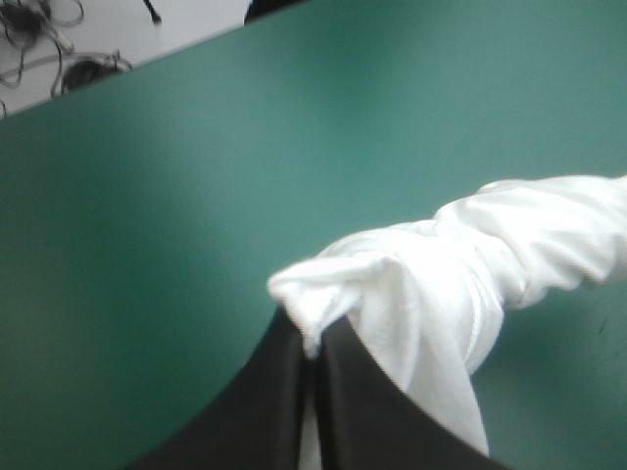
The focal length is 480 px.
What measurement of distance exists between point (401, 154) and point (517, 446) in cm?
30.4

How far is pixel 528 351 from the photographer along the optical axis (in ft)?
1.478

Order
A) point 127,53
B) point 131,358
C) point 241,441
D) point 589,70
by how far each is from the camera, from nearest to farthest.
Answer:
point 241,441 → point 131,358 → point 589,70 → point 127,53

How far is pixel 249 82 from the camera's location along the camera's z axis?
599 mm

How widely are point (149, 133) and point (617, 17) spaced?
0.603m

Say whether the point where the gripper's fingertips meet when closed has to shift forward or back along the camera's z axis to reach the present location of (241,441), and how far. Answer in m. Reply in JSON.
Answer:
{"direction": "back", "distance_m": 0.056}

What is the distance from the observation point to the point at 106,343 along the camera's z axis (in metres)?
0.468

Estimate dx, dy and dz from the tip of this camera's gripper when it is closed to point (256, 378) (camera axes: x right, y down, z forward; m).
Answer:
(-0.011, -0.003, -0.038)

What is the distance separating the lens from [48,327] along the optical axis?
1.563ft

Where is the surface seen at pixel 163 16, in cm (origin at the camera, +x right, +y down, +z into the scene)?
(-54.5, -72.8, 182.0)

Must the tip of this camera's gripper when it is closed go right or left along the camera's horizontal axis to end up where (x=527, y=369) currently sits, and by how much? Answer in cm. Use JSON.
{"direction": "right", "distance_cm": 19.6}

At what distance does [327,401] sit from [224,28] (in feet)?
6.109

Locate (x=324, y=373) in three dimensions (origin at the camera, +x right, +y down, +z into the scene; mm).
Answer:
(3, 30, 90)

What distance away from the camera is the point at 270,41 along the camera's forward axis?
0.627 meters

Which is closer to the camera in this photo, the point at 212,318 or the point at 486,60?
the point at 212,318

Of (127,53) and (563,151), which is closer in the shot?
(563,151)

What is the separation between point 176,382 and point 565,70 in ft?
1.831

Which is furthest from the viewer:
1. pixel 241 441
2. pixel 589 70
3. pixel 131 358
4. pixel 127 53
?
pixel 127 53

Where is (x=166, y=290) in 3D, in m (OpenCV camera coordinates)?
(-0.144, 0.080, 0.489)

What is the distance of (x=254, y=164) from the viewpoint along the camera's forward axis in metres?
0.549

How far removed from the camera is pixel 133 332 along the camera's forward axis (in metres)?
0.472

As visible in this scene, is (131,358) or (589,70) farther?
(589,70)

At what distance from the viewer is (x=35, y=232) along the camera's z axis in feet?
1.711

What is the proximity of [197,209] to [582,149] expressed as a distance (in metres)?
0.429

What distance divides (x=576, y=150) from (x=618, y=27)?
0.201m

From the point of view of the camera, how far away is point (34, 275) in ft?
1.642

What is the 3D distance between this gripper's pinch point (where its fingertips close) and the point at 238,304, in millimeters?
372
